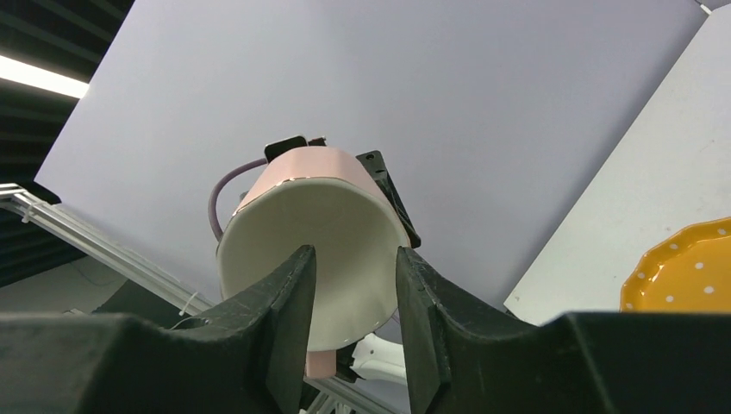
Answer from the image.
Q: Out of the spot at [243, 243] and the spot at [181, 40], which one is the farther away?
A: the spot at [181, 40]
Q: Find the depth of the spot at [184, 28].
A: 27.3 inches
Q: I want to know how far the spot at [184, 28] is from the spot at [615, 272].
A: 33.5 inches
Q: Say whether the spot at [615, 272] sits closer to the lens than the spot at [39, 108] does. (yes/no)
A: yes
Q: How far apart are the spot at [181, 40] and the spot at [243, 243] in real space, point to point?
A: 27.2 inches
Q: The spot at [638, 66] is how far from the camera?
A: 29.1 inches
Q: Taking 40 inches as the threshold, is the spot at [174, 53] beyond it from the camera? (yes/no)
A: no
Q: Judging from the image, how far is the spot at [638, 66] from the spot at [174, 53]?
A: 35.7 inches
